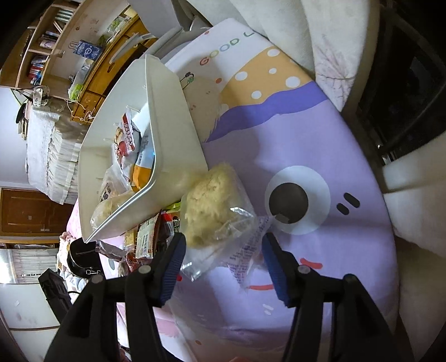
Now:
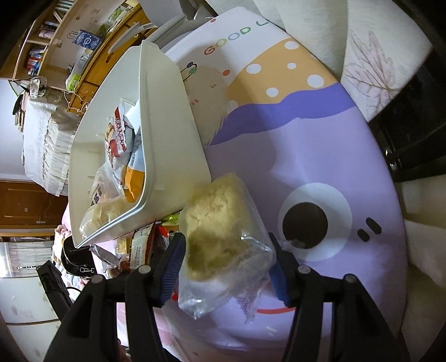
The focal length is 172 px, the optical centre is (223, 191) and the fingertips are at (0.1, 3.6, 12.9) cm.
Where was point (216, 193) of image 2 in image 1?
[212, 177]
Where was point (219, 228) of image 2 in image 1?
[213, 203]
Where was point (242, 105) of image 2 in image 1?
[232, 107]
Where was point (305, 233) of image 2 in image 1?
[288, 209]
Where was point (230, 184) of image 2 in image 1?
[223, 170]
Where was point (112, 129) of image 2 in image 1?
[121, 133]
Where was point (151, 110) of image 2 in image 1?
[157, 114]
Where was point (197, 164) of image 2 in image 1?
[196, 157]
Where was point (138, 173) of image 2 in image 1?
[145, 170]
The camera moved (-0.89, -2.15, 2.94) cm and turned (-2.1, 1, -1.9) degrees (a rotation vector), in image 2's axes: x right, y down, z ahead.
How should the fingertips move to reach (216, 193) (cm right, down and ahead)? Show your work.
Same point in image 1: (212, 177)
Lens distortion: small
With the camera's turn undone = (212, 177) rotated by (2.1, -1, 1.9) degrees = (210, 170)
Shift in y = 170 - 193 = -23 px
Pixels from centre = 170 - 191 = -21 px
Depth = (focal length * move down - pixels from centre * move ahead) / shift = (172 * (-2.15) - (-21) * 2.94) / (-23) = (-369.8 - (-61.74)) / (-23) = -308.06 / (-23) = 13.4 cm
Right of the camera = (x - centre x) * depth / focal length = (216 - 223) * 13.4 / 172 = -0.5 cm
Down from the camera = (y - centre y) * depth / focal length = (193 - 191) * 13.4 / 172 = 0.2 cm
Offset = (right, down, depth) - fingertips = (-0.5, 0.2, 13.4) - (0.1, 3.6, 12.9) = (-0.6, -3.4, 0.5) cm
Between the fingers? no
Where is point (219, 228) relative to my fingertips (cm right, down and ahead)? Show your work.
Same point in image 1: (213, 203)
Lens distortion: small
With the camera's turn undone = (213, 203) rotated by (2.1, -1, 1.9) degrees = (210, 196)
Shift in y = 196 - 228 = -32 px
Pixels from centre = 196 - 191 = 5 px
Depth = (focal length * move down - pixels from centre * move ahead) / shift = (172 * (-2.15) - 5 * 2.94) / (-32) = (-369.8 - 14.7) / (-32) = -384.5 / (-32) = 12.0 cm
Right of the camera = (x - centre x) * depth / focal length = (219 - 223) * 12.0 / 172 = -0.3 cm
Down from the camera = (y - centre y) * depth / focal length = (228 - 191) * 12.0 / 172 = 2.6 cm
Offset = (right, down, depth) - fingertips = (-0.3, 2.6, 12.0) - (0.1, 3.6, 12.9) = (-0.4, -1.0, -0.9) cm
Between the fingers? maybe
